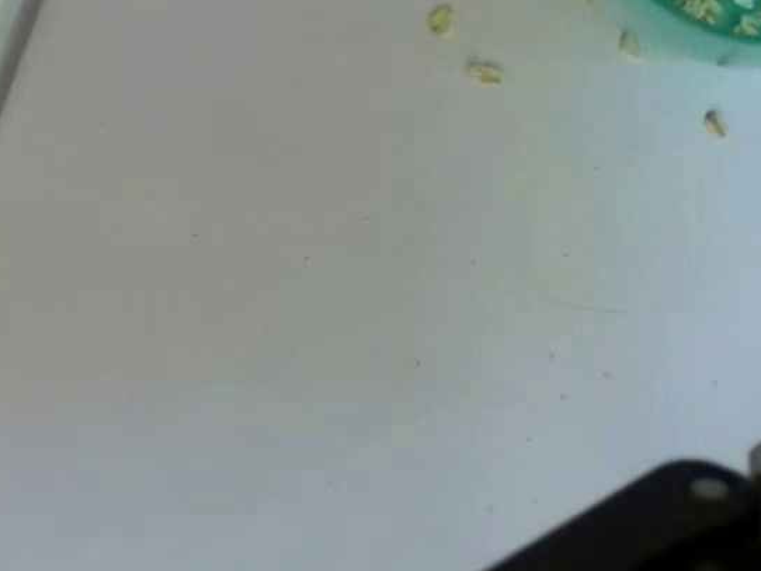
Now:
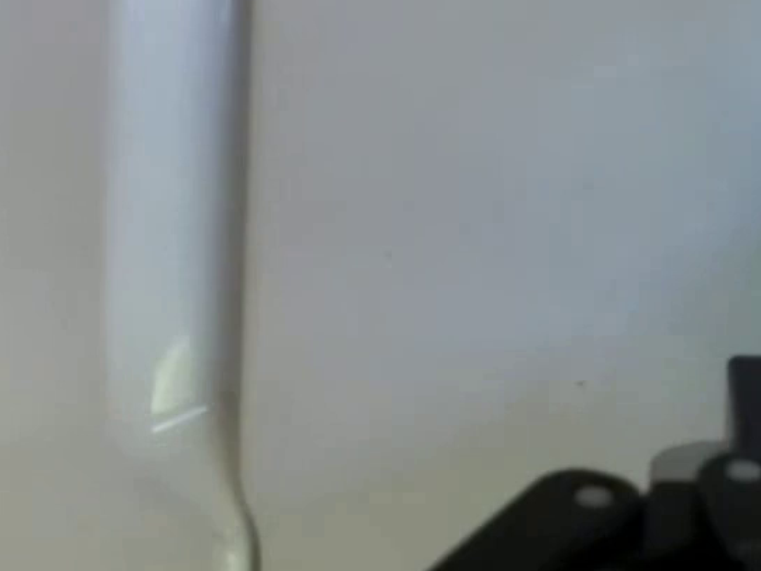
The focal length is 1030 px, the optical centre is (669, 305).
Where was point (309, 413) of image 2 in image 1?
[13, 196]
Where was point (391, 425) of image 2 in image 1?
[64, 219]
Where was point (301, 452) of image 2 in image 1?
[0, 218]
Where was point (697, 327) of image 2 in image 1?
[265, 219]
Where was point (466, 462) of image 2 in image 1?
[105, 255]
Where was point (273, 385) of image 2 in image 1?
out of view
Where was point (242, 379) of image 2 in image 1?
out of view
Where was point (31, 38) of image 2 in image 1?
out of view
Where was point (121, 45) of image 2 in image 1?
out of view
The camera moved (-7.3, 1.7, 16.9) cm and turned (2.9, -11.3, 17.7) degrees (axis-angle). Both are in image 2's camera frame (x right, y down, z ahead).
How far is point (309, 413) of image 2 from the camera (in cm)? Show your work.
Same point in image 1: (13, 196)
Lens distortion: small
Corrected for the turn = (13, 196) rotated by (-2.9, 11.3, -17.7) degrees = (273, 411)
Shift in x = 273 − 309 = -36 px
Pixels from centre = 273 − 669 = -396 px
Depth = (focal length × move right − pixels from centre × move ahead) ÷ shift = (1030 × (-7.3) − (-396) × 16.9) ÷ (-36) = (-7519 − (-6692.4)) ÷ (-36) = -826.6 ÷ (-36) = 23.0 cm
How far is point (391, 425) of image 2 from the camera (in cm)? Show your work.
Same point in image 1: (64, 219)
Lens distortion: small
Corrected for the turn = (64, 219) rotated by (-2.9, 11.3, -17.7) degrees = (318, 418)
Shift in x = 318 − 391 = -73 px
Pixels from centre = 318 − 669 = -351 px
Depth = (focal length × move right − pixels from centre × move ahead) ÷ shift = (1030 × (-7.3) − (-351) × 16.9) ÷ (-73) = (-7519 − (-5931.9)) ÷ (-73) = -1587.1 ÷ (-73) = 21.7 cm
